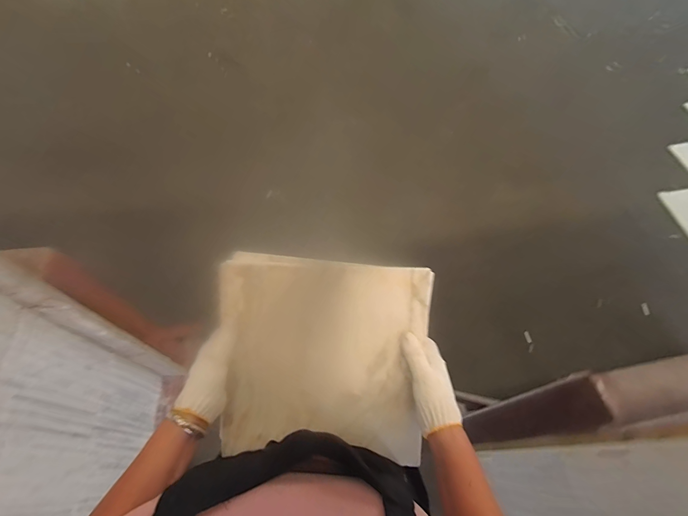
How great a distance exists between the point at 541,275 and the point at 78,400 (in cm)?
250.7

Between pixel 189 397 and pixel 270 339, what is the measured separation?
125 millimetres

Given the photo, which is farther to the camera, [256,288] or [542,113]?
[542,113]

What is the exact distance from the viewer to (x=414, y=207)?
9.416 feet

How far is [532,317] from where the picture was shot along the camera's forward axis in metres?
2.042

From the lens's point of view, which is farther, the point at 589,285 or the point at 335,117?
the point at 335,117

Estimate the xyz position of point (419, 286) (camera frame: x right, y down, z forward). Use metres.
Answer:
(0.112, 0.042, 0.459)

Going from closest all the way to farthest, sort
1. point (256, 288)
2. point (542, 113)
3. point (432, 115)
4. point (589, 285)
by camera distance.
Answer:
point (256, 288) → point (589, 285) → point (542, 113) → point (432, 115)

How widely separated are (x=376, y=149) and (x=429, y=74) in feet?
2.301

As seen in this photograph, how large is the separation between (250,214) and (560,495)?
98.39 inches

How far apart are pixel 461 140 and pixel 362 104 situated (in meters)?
0.877

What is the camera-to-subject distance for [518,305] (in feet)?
7.182

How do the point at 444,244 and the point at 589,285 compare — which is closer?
the point at 589,285

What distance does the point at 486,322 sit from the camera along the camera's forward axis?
231.6cm

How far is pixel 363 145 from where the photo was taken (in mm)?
2759

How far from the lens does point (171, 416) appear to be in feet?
1.300

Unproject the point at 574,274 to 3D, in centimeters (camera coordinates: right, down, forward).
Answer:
(149.3, 10.7, 201.1)

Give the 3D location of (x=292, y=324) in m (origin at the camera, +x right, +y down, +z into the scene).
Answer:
(-0.078, 0.100, 0.469)

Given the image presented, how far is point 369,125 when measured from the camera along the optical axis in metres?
2.701

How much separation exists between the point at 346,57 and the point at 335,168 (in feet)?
2.857

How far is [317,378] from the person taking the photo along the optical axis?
0.474 m

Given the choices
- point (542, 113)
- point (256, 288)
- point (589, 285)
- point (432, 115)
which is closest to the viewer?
point (256, 288)

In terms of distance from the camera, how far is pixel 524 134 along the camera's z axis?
2.395 meters
